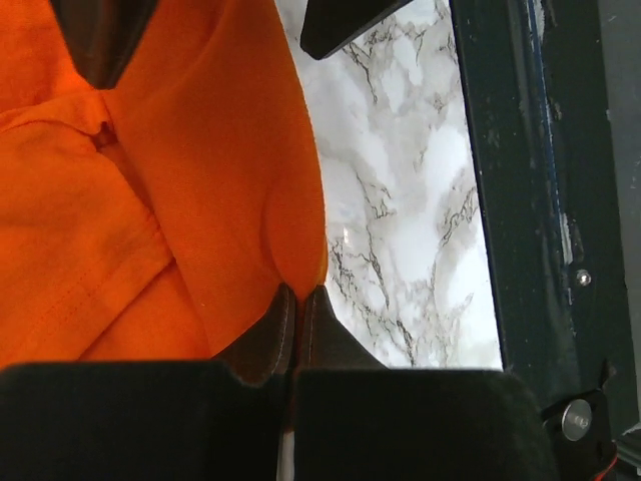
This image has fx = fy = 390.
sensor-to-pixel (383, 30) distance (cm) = 21.1
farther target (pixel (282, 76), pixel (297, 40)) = pixel (297, 40)
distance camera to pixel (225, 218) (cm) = 14.3
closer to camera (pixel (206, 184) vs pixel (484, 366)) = pixel (206, 184)
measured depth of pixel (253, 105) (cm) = 13.0
